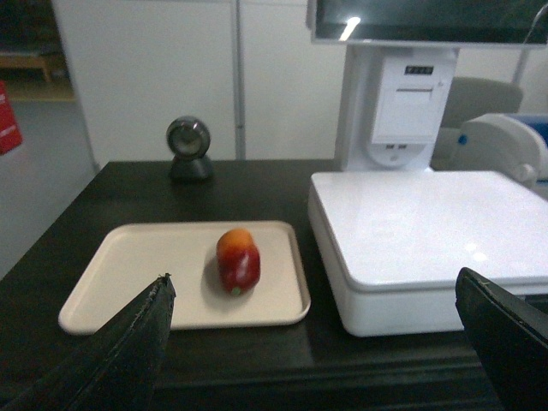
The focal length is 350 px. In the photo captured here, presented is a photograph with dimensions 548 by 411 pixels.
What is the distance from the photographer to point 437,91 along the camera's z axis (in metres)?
0.579

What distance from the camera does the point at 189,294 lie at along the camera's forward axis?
1.499 feet

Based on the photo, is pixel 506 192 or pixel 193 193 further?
pixel 193 193

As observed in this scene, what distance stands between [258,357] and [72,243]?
1.238ft

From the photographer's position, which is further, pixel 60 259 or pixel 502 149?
pixel 502 149

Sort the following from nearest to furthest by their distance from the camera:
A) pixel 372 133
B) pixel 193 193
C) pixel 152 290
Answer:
pixel 152 290, pixel 372 133, pixel 193 193

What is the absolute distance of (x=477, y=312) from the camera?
89mm

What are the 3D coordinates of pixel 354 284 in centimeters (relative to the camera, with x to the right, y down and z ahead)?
(7.6, 7.7, 36.5)

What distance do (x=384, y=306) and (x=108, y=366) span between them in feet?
1.126

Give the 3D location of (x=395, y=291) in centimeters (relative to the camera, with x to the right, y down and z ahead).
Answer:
(12.0, 8.5, 36.8)

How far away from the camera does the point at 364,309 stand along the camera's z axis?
1.219 feet

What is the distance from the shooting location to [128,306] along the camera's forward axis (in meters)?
0.085

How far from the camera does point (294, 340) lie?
1.310ft

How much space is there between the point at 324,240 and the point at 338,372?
0.175 m

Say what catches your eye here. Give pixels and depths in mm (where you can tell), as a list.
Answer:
- white scale (428,232)
- round black scanner (189,147): 735 mm
- beige tray (145,274): 490 mm
- dark red mango (239,259): 439 mm

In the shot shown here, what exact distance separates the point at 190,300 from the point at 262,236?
17.1 centimetres

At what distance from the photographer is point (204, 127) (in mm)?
734

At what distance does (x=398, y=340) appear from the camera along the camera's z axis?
0.398 metres
